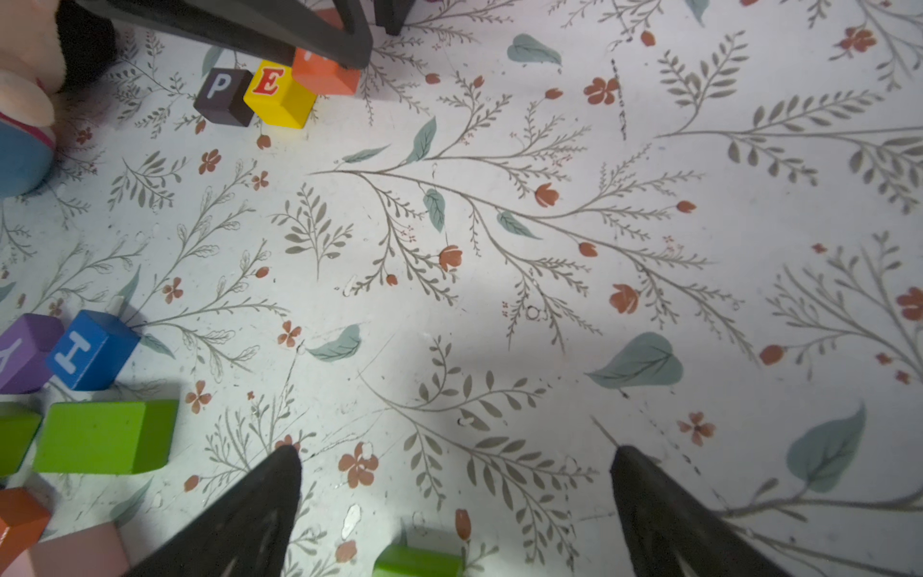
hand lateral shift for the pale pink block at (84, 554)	15.9 centimeters left
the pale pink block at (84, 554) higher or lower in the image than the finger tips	lower
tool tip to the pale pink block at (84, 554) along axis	1.1 centimeters
